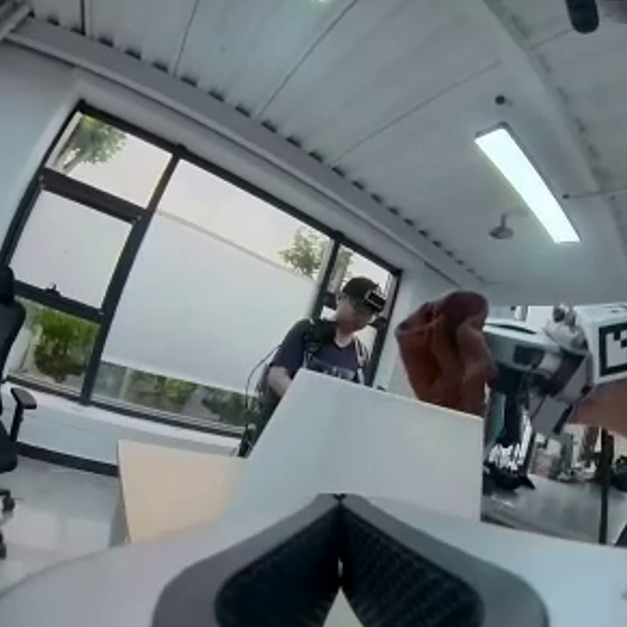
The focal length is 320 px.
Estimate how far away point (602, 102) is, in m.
1.237
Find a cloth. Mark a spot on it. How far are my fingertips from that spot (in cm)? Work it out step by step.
Where the fingertips would meet: pixel (357, 480), depth ≈ 11.0 cm
Cloth: pixel (444, 350), depth ≈ 32.7 cm
Ahead = object depth − fingertip depth = 32.7 − 11.0 = 21.7 cm
Right of the fingertips ≈ 10.5 cm
Down from the fingertips ≈ -3.4 cm
Distance = √(ahead² + right² + down²) = √(21.7² + 10.5² + (-3.4)²) = 24.3 cm
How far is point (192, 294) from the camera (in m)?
2.521
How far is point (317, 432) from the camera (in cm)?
17.8
